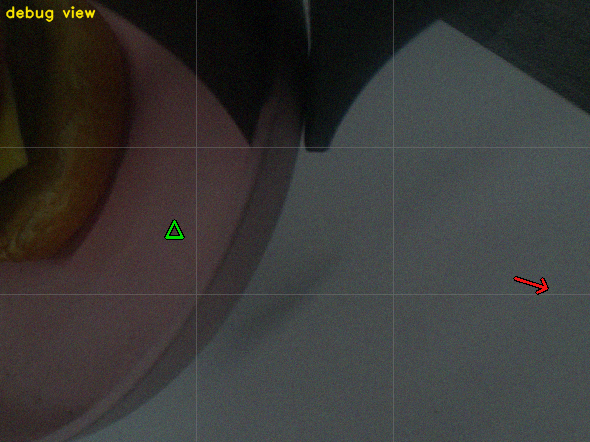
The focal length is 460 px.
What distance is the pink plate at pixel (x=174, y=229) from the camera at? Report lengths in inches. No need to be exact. 5 in
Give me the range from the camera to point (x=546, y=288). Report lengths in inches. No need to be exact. 8 in
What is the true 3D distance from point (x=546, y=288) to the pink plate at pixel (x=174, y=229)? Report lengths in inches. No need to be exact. 6 in
